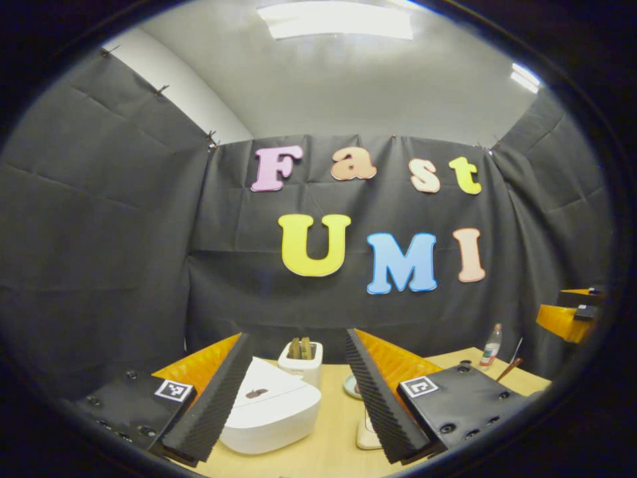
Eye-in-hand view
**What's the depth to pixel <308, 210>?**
111 cm

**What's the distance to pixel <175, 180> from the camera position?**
94 cm

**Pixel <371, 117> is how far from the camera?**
222 cm

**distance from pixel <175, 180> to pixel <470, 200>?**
166 cm

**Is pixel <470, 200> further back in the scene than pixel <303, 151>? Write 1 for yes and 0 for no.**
0

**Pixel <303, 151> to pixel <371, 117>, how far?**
167 cm

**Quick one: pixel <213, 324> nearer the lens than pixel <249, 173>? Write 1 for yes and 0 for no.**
1

